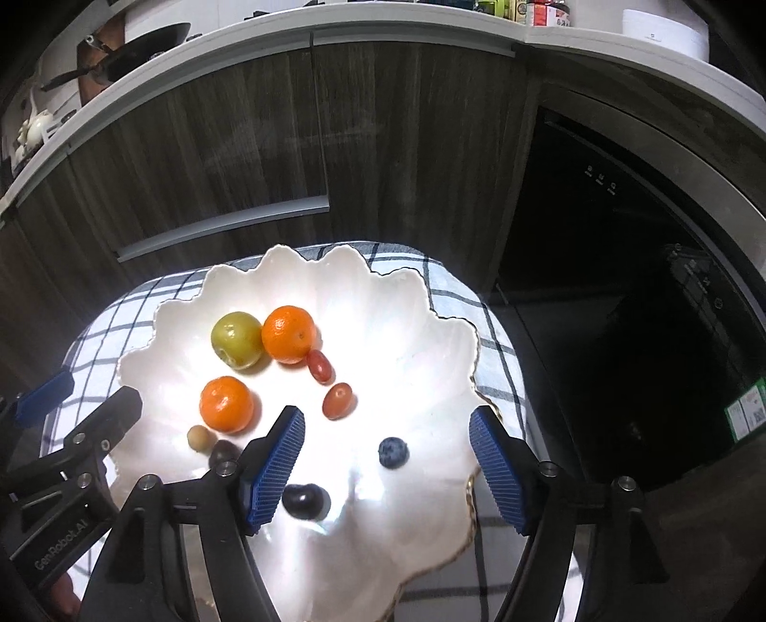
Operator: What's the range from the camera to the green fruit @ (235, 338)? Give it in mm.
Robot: 208 millimetres or so.
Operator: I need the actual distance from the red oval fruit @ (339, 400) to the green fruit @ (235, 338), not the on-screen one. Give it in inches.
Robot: It comes to 3.7 inches.
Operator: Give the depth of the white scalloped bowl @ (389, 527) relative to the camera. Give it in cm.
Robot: The depth is 15.1 centimetres.
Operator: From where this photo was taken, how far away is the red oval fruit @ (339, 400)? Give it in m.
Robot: The red oval fruit @ (339, 400) sits about 0.200 metres away.
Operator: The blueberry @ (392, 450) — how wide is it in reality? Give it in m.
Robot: Maybe 0.020 metres.
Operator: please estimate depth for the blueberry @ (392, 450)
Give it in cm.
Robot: Its depth is about 18.0 centimetres.
